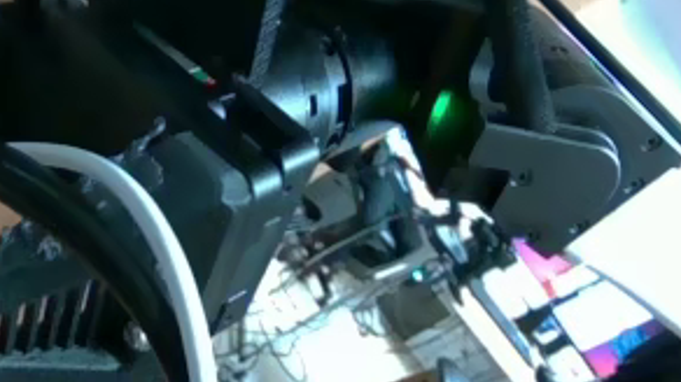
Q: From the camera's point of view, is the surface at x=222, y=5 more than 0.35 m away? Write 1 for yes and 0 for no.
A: 0
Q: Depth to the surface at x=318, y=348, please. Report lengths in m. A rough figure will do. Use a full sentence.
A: The surface at x=318, y=348 appears at a camera distance of 3.67 m.
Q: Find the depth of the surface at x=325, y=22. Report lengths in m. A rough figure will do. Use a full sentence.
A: From the viewpoint of this photo, the surface at x=325, y=22 is 0.23 m away.
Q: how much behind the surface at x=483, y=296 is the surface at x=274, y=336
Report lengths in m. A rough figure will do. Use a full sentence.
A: Measured from the camera, the surface at x=274, y=336 sits behind the surface at x=483, y=296 by 0.43 m.
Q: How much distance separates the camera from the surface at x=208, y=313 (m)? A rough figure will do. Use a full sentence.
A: The camera is separated from the surface at x=208, y=313 by 0.16 m.
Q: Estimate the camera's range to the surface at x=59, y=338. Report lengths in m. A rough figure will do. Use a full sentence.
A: The camera is separated from the surface at x=59, y=338 by 0.15 m.
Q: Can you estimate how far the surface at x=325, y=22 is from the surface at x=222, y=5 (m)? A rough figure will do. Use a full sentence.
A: In the real scene, the surface at x=222, y=5 and the surface at x=325, y=22 are separated by 0.06 m, point to point.
